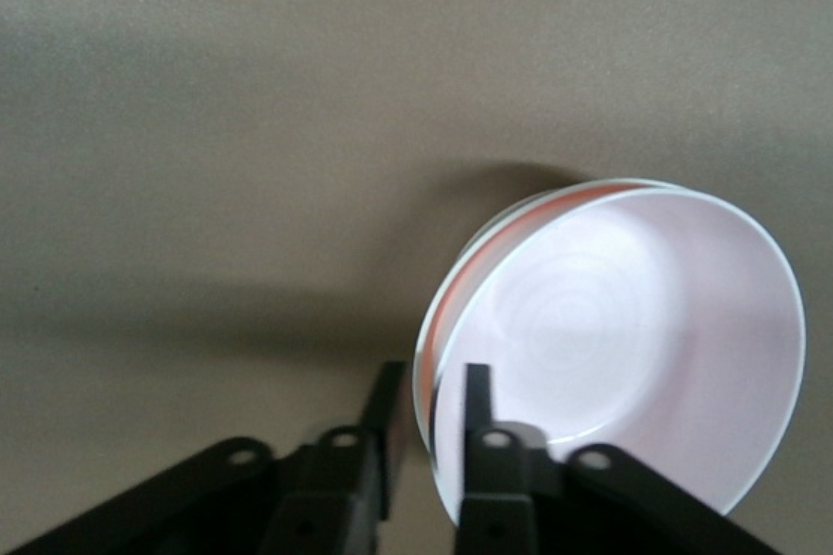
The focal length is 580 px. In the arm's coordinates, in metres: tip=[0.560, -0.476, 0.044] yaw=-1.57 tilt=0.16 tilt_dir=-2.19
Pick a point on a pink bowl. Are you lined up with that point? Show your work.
Pink bowl: pixel (631, 330)
Spot straight below the gripper: (435, 421)
Offset right in the image: about 0.067 m
Offset up in the image: about 0.013 m
Image right, in the arm's axes = (cos(yaw), sin(yaw)) = (cos(-1.57), sin(-1.57)) = (0.001, -1.000)
Image up, in the arm's axes = (-sin(yaw), cos(yaw)) = (1.000, 0.001)
Move = offset right * image right + offset up * image up = 0.067 * (0.001, -1.000) + 0.013 * (1.000, 0.001) = (0.013, -0.067) m
Goal = tip + move = (0.560, -0.476) + (0.013, -0.067) = (0.573, -0.543) m
Length of the move = sqrt(0.013^2 + (-0.067)^2) = 0.068 m
Lined up (within 0.02 m)? 0.068 >= 0.02, so no
